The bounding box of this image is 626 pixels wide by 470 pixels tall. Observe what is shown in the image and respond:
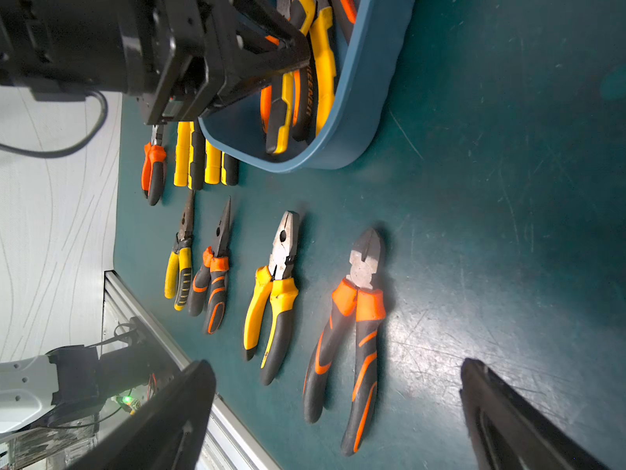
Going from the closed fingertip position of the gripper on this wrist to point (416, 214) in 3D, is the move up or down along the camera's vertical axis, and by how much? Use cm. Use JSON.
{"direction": "up", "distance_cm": 6.2}

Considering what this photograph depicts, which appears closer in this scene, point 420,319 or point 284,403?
point 420,319

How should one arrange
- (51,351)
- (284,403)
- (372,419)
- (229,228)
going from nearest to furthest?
(372,419)
(284,403)
(229,228)
(51,351)

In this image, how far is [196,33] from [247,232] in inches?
7.65

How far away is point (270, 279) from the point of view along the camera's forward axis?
10.00 inches

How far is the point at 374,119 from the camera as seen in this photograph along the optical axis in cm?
18.1

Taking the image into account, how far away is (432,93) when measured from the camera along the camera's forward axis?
0.558ft

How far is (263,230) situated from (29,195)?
1.806ft

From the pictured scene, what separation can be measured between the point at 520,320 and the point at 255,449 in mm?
295

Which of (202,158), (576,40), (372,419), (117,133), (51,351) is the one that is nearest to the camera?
(576,40)

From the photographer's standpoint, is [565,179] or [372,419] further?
[372,419]

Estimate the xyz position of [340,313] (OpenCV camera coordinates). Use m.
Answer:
(0.022, 0.055, 0.201)

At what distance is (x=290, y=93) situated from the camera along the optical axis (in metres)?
0.23

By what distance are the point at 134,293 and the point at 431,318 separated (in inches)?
22.74

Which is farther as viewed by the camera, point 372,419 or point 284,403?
point 284,403

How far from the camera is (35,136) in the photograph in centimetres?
52.0

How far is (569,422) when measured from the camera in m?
0.13

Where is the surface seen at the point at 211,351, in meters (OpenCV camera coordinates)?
(-0.131, 0.142, 0.358)

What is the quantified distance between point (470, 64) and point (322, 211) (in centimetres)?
14.1

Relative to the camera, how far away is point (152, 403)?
0.266ft

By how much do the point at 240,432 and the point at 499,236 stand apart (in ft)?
1.10

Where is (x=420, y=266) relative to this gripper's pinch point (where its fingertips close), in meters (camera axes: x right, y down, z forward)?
(0.067, -0.028, 0.081)

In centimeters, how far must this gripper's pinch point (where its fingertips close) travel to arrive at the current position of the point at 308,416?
15.9

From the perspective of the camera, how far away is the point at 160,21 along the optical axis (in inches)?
5.19

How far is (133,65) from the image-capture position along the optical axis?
0.14m

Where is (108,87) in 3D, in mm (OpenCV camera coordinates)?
(-112, -76, 152)

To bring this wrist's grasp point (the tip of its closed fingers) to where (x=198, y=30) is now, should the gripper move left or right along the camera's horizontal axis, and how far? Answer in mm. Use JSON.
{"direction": "left", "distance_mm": 64}
